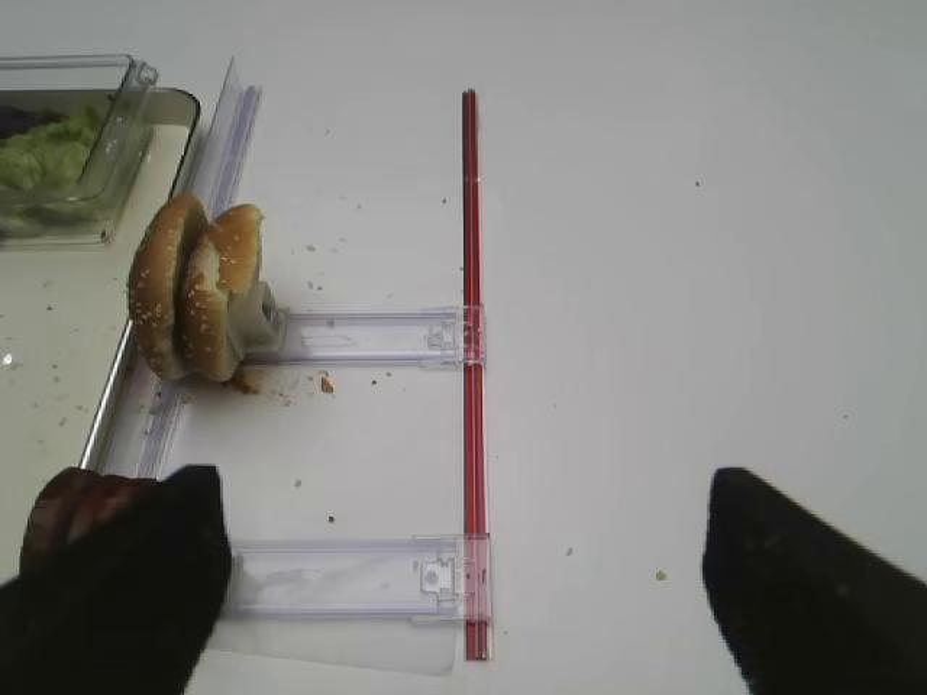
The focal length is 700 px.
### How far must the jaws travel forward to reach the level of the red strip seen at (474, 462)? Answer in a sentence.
Along the gripper's pointing direction, the red strip seen at (474, 462) lies ahead of the fingertips by 8.3 inches.

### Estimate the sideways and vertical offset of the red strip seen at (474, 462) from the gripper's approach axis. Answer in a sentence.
To center the red strip seen at (474, 462) on the tool axis, the gripper moves 0.2 inches right and 4.9 inches down.

